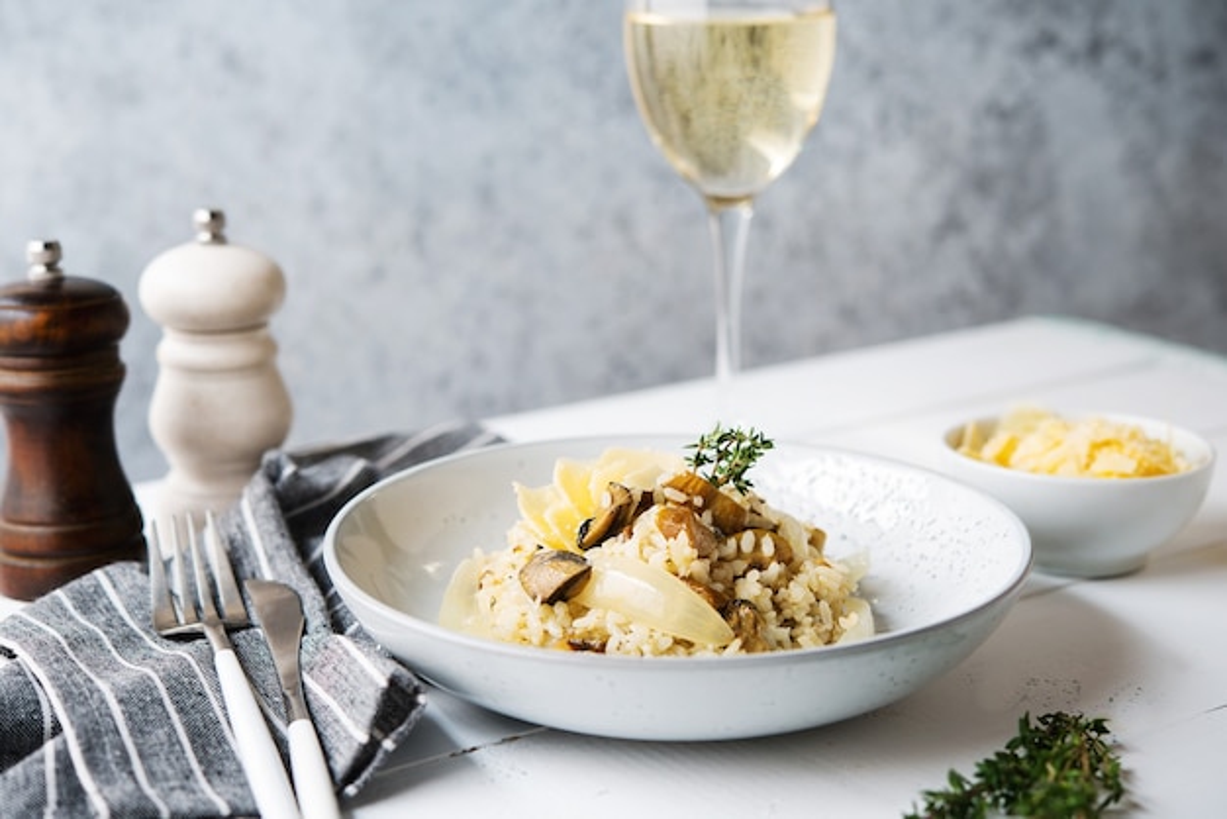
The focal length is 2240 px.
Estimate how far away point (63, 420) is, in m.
0.89
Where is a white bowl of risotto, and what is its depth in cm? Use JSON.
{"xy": [677, 655], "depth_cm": 74.7}
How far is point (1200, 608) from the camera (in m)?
0.87
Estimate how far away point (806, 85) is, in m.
0.98
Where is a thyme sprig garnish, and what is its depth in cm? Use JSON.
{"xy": [728, 455], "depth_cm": 80.9}
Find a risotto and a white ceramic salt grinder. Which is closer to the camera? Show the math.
Risotto: at (655, 567), depth ~ 75.2 cm
White ceramic salt grinder: at (214, 367), depth ~ 97.4 cm
Compare the depths: 75.2 < 97.4
Closer to the camera: risotto
